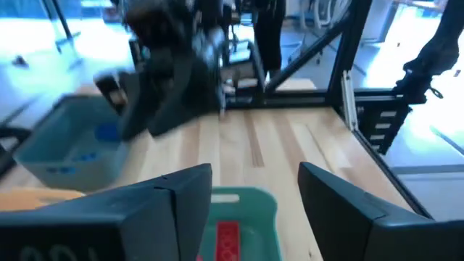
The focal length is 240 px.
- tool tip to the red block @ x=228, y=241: 24.8 cm
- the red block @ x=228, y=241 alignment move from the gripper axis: left: 2.0 cm, down: 19.4 cm
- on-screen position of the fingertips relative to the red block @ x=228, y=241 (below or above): above
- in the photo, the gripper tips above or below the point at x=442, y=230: above
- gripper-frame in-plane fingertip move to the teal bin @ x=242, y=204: right: 0.1 cm, down: 15.5 cm
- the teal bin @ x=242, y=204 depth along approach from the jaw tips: 18.5 cm
